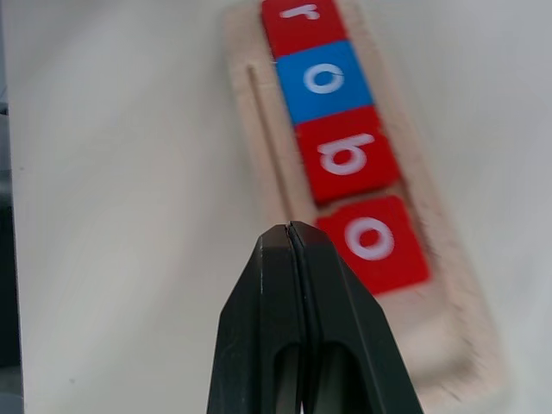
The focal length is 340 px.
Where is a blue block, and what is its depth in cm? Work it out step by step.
Position in the image: (323, 82)
Edges: (283, 91), (362, 70)
Size in pixels = √((362 - 283)² + (91 - 70)²) = 82 px
Actual size ≈ 2.9 cm
Depth = focal length · actual size / size in pixels = 340 · 2.9 / 82 = 12.0 cm
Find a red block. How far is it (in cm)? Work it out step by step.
Position in the image: (371, 232)
Edges: (356, 203), (389, 290)
Size in pixels = √((389 - 356)² + (290 - 203)²) = 93 px
Actual size ≈ 2.9 cm
Depth = focal length · actual size / size in pixels = 340 · 2.9 / 93 = 10.6 cm
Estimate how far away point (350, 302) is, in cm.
6.4
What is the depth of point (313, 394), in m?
0.06
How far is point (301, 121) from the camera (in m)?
0.12
